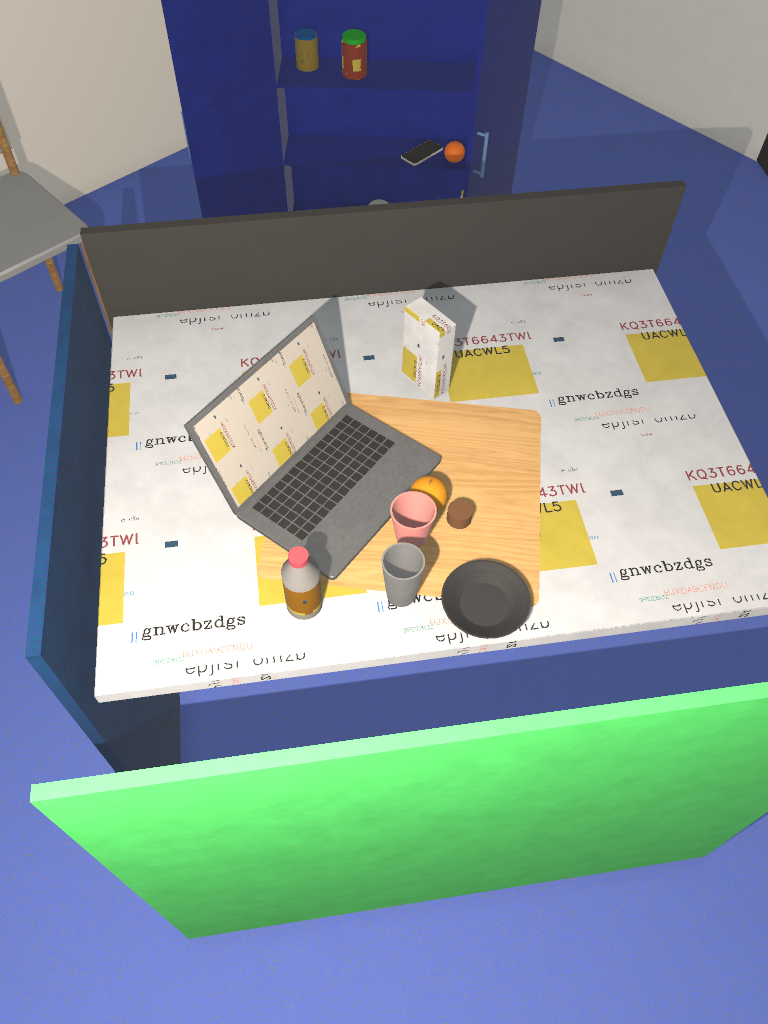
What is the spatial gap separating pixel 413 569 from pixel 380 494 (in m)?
0.18

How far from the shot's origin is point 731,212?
3.32 meters

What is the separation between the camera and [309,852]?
1.36m

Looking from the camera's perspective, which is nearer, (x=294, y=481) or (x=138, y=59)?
(x=294, y=481)

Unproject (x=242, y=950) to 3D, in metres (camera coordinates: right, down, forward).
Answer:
(-0.305, 0.946, 1.811)

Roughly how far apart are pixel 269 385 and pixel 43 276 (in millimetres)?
2038

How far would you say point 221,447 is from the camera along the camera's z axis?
1.37 m

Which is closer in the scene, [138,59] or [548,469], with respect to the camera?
[548,469]

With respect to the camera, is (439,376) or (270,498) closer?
(270,498)

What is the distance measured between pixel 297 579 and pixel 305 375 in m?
0.41

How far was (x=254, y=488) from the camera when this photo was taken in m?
1.45

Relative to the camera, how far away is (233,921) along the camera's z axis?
5.695 ft

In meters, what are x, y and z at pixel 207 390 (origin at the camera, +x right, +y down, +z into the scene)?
(-0.338, -0.233, 1.608)

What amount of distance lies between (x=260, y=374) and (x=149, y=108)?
2436 mm

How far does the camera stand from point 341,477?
1477mm

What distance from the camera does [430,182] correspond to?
3227mm

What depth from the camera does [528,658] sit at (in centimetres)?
221.2
